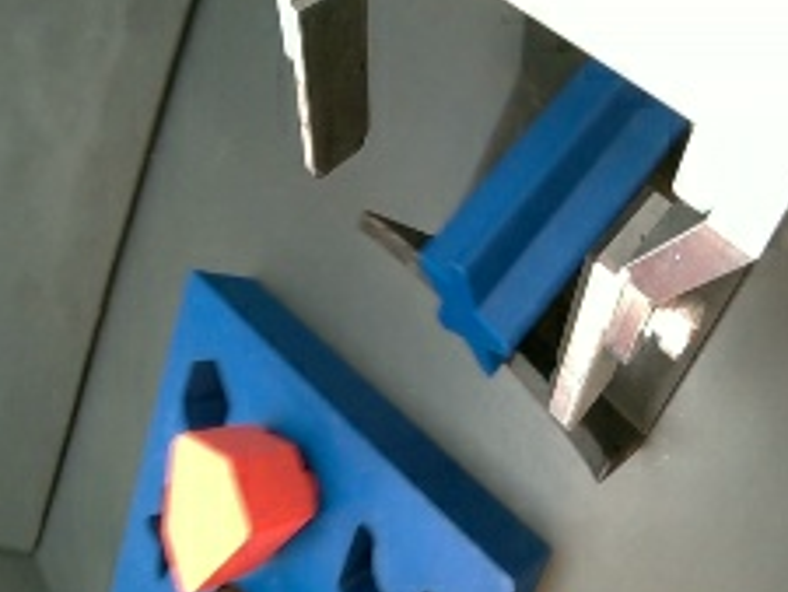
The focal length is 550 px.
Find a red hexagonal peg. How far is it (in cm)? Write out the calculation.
Position in the image: (236, 495)
Edge pixels: (163, 521), (312, 479)
Span in the image = √((312 − 163)² + (521 − 479)²) = 155 px
Real span ≈ 6.9 cm
Depth = focal length × real span / span in the image = 550 × 6.9 / 155 = 24.5 cm
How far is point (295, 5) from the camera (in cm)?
11.9
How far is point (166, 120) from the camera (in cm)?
41.4
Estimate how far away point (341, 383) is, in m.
0.295
